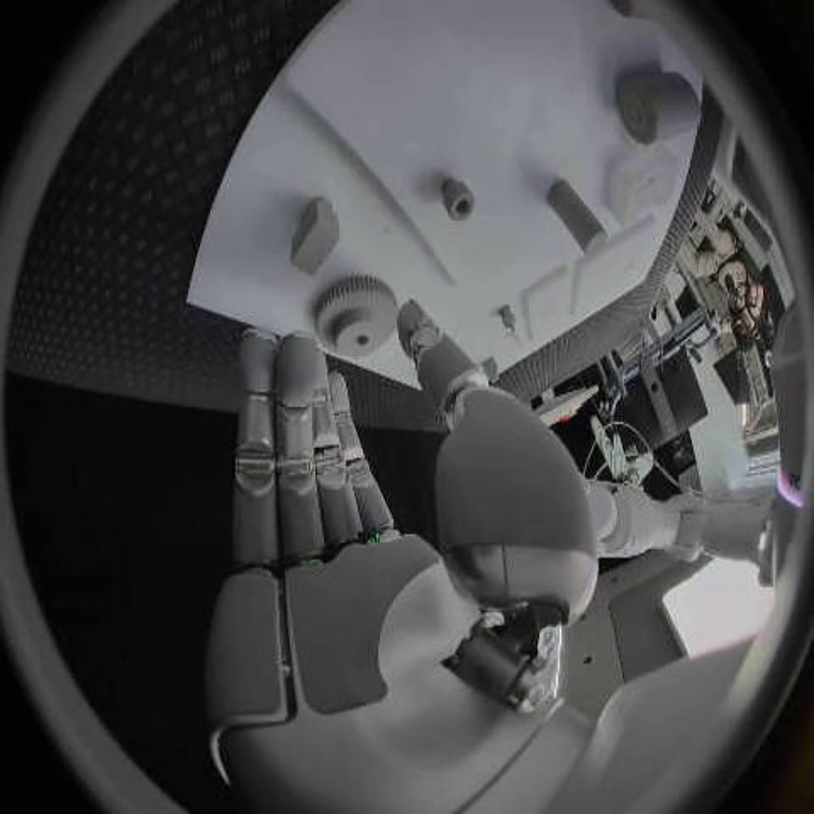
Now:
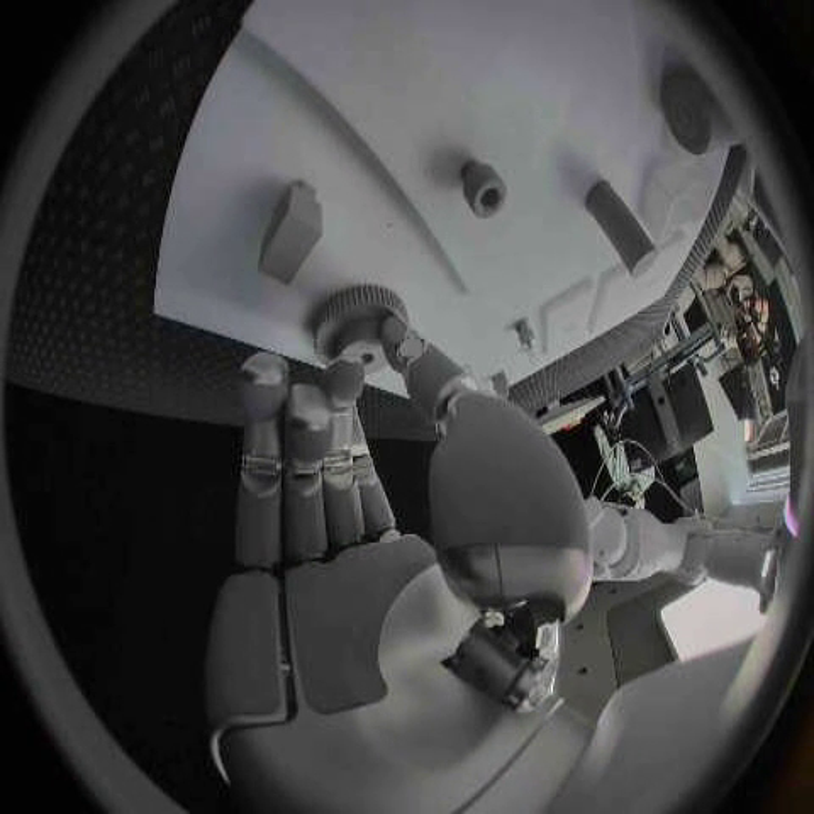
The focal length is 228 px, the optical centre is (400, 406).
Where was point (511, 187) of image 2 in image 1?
[479, 196]
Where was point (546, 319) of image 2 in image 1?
[528, 305]
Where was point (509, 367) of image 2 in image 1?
[497, 352]
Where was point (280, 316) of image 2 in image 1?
[297, 306]
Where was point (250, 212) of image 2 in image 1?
[279, 220]
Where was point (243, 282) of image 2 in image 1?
[268, 276]
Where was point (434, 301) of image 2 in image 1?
[426, 291]
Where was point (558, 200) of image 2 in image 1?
[524, 201]
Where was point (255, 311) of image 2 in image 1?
[276, 301]
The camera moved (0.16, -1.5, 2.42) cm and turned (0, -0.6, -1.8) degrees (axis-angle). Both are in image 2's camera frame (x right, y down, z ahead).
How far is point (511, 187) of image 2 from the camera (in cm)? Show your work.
Match in image 1: (479, 196)
Lens distortion: too large to triangulate
Depth by eye: about 6.7 cm
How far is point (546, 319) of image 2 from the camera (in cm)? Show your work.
Match in image 1: (528, 305)
Lens distortion: too large to triangulate
Depth by eye: about 17.3 cm
